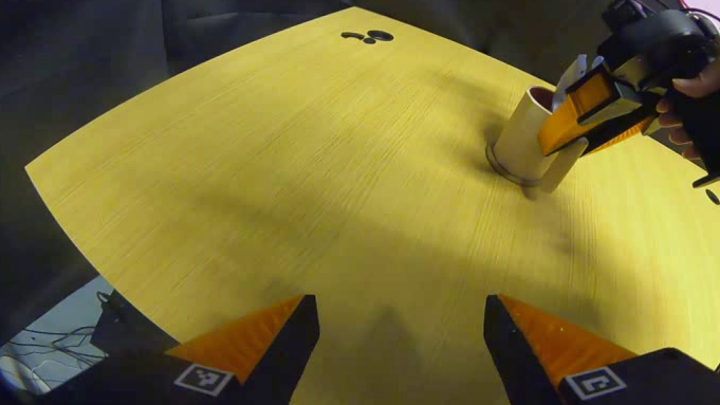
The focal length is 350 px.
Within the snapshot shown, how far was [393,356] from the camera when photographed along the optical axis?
22.5 cm

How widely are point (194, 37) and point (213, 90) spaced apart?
37.2 cm

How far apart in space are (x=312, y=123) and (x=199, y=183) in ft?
0.510

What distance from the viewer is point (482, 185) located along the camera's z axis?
1.188 ft

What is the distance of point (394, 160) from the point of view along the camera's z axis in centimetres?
36.4

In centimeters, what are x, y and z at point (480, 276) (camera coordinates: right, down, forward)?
(10.4, 7.8, 28.3)

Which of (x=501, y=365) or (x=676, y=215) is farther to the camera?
(x=676, y=215)

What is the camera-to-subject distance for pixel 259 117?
14.44 inches

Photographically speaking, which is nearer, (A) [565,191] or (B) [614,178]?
(A) [565,191]

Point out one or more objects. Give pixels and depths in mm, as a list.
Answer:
- beige cup (520,130): 344 mm
- round coaster (499,169): 382 mm
- yellow table (324,188): 320 mm

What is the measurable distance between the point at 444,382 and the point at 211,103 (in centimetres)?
40.1

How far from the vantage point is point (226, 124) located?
0.349 m

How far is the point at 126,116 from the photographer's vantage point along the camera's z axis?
0.322 meters

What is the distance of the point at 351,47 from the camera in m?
0.530

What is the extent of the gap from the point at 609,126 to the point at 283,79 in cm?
40.1

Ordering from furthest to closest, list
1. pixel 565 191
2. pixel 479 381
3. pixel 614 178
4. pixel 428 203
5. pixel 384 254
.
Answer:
1. pixel 614 178
2. pixel 565 191
3. pixel 428 203
4. pixel 384 254
5. pixel 479 381

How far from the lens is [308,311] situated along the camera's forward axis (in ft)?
0.499

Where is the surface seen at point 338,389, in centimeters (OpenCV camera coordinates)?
(-1.9, 14.8, 20.2)
